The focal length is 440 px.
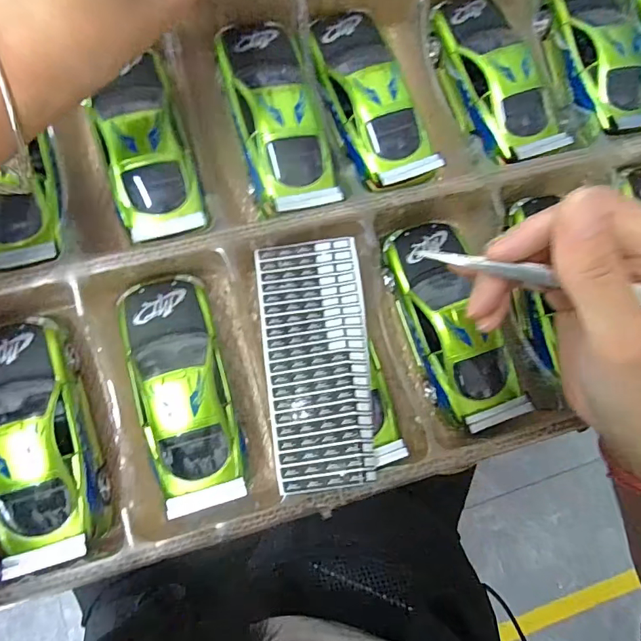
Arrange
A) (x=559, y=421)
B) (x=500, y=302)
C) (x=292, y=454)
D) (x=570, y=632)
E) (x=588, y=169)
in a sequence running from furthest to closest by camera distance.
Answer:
(x=570, y=632) > (x=588, y=169) > (x=559, y=421) > (x=292, y=454) > (x=500, y=302)

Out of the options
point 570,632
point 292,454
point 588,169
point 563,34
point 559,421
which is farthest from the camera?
point 570,632

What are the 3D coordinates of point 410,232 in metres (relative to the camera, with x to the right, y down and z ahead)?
(0.056, -0.054, 0.280)

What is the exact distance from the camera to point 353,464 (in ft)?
0.715

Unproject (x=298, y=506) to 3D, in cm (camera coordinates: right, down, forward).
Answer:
(-1.2, 9.8, 22.8)

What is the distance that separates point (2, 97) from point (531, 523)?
3.841 ft

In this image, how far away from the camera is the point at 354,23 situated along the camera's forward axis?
0.293 meters

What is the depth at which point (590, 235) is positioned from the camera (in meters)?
0.162

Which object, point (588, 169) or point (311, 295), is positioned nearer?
point (311, 295)

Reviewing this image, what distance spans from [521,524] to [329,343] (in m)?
1.008

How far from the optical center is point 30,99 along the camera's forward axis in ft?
0.593

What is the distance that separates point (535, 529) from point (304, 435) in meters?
1.014

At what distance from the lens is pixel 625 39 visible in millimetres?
302

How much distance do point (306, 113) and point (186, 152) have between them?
0.074 meters

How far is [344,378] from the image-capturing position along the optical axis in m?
0.235

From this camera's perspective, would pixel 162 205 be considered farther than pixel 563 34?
No

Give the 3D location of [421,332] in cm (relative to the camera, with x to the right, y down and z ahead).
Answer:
(6.0, 0.8, 26.6)

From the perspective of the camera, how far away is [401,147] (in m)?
0.286

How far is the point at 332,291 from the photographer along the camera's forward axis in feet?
0.849

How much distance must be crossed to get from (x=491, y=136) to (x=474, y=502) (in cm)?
95.7

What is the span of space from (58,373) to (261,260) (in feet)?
0.418

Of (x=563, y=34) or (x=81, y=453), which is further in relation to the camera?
(x=563, y=34)

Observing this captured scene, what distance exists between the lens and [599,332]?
16.9cm
